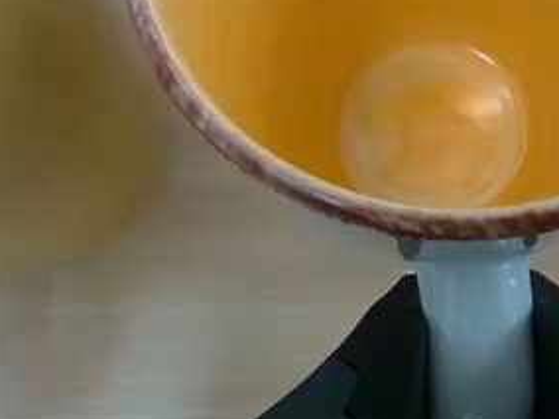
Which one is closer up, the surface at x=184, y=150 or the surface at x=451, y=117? the surface at x=451, y=117
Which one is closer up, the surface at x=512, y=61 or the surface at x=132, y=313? the surface at x=512, y=61
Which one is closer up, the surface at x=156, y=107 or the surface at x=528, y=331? the surface at x=528, y=331
